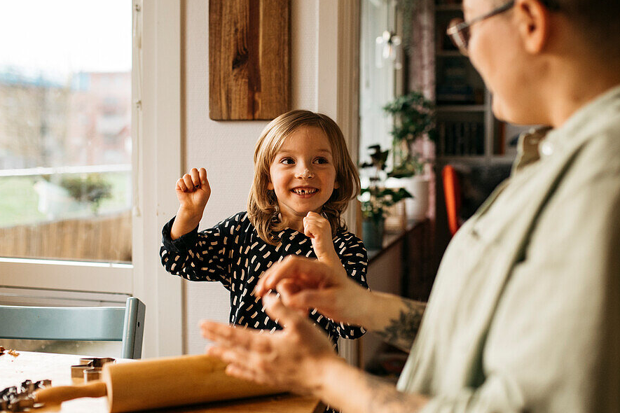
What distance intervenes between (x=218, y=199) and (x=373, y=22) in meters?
2.90

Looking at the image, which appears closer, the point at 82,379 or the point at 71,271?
the point at 82,379

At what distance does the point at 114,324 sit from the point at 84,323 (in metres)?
0.08

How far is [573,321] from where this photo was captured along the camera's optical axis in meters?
0.56

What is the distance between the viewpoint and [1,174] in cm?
255

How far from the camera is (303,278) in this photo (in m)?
0.98

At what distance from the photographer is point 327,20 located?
201 cm

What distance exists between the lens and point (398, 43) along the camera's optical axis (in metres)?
4.54

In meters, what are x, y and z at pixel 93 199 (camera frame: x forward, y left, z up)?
(2.49, 0.84, 0.03)

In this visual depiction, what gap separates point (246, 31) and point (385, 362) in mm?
2166

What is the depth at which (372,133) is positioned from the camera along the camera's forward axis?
4.73 m

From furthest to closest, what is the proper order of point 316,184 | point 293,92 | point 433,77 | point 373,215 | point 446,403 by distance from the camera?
1. point 433,77
2. point 373,215
3. point 293,92
4. point 316,184
5. point 446,403

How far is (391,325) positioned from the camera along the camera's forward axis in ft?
3.17

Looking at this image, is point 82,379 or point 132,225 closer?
point 82,379

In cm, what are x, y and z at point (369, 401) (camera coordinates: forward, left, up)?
(67, -6, -20)

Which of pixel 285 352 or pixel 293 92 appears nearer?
pixel 285 352

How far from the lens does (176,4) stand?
211cm

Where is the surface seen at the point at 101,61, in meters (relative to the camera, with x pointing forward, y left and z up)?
(2.40, 0.78, 0.54)

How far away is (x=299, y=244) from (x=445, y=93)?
441 cm

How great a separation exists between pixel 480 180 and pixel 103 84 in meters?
3.94

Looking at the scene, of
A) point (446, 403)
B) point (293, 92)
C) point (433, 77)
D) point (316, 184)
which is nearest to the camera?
point (446, 403)

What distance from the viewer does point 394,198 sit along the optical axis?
3.24 meters

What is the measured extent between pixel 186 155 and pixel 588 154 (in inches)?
66.5
